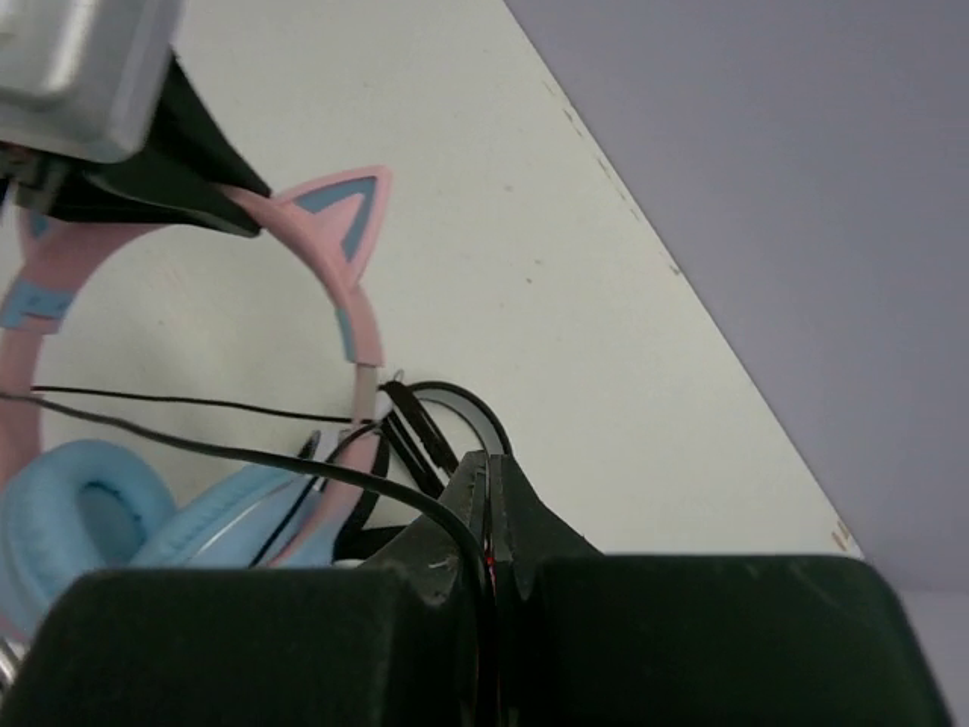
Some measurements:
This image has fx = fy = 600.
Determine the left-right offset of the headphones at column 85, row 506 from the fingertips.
Left 6.5 inches
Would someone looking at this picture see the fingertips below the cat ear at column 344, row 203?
Yes
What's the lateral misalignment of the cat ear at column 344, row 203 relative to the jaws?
Left 2.3 inches
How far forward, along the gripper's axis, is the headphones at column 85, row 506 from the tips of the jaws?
1.5 inches
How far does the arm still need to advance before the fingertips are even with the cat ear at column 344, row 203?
5.4 inches
